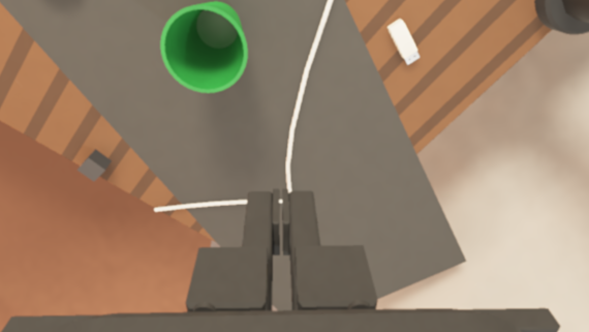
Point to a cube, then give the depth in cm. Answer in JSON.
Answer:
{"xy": [94, 164], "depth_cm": 44.8}

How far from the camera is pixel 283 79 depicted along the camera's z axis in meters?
0.44

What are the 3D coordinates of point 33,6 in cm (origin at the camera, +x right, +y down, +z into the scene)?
(-25.7, -15.7, 38.4)

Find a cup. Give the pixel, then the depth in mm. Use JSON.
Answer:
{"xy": [205, 47], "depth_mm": 402}

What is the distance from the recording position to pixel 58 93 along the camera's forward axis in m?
0.43

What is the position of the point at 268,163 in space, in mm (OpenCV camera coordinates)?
(-33, -2, 488)

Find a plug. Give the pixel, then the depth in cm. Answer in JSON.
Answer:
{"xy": [403, 41], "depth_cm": 41.8}

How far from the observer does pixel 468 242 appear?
2.123ft

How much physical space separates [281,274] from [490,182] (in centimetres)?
39.4

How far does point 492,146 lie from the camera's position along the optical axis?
726mm

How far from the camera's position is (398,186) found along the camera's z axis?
1.702 feet

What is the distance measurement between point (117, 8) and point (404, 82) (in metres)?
0.31

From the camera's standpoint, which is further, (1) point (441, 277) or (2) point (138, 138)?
(1) point (441, 277)

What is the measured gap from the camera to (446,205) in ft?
2.40

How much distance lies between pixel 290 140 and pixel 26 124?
0.998 ft

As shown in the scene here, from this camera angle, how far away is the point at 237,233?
0.54m

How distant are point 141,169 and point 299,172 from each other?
197mm

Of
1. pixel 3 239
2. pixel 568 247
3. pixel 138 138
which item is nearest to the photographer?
pixel 138 138

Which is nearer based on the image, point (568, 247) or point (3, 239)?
point (568, 247)

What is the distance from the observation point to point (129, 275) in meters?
0.74
